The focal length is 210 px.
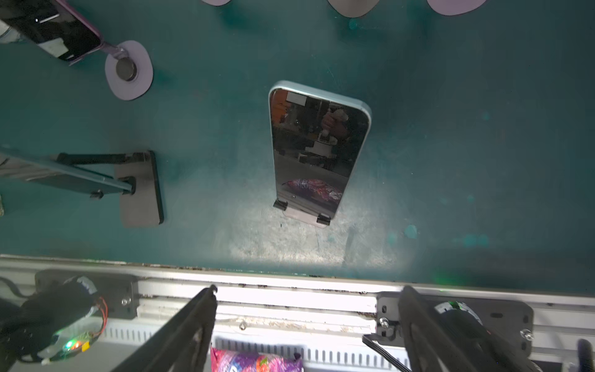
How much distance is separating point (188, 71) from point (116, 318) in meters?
0.405

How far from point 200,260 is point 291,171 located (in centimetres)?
25.1

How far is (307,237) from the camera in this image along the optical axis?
318 millimetres

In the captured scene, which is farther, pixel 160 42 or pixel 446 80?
pixel 160 42

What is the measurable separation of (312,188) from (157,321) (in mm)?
372

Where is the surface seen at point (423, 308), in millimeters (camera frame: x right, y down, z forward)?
(47, 47, 82)

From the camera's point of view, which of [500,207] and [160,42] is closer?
[500,207]

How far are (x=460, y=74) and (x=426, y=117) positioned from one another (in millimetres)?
64

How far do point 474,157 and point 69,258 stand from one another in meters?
0.686

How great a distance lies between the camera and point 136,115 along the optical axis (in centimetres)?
34.4

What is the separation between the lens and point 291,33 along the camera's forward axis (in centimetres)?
30.1

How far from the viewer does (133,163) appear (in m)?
0.339

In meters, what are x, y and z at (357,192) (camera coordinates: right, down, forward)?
(0.077, 0.016, 0.303)

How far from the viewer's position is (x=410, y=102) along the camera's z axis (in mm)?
285

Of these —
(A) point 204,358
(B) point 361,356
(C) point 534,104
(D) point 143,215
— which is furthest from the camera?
(D) point 143,215

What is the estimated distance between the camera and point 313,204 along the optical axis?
0.765ft

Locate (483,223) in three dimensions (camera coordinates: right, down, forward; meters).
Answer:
(0.241, 0.053, 0.282)

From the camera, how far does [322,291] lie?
0.322 meters

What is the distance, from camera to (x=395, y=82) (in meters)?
0.286

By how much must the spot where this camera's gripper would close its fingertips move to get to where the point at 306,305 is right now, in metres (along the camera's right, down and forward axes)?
(0.001, 0.130, 0.229)

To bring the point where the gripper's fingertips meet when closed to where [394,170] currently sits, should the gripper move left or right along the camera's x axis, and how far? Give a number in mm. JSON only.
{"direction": "right", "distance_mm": 125}

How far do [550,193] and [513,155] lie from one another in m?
0.065

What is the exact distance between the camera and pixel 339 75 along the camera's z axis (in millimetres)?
295

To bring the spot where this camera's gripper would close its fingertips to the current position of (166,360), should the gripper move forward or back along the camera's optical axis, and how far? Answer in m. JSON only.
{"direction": "back", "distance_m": 0.027}

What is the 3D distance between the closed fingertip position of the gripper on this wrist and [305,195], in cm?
13.8

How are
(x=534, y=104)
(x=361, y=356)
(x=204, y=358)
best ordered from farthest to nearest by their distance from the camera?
(x=361, y=356) > (x=534, y=104) > (x=204, y=358)
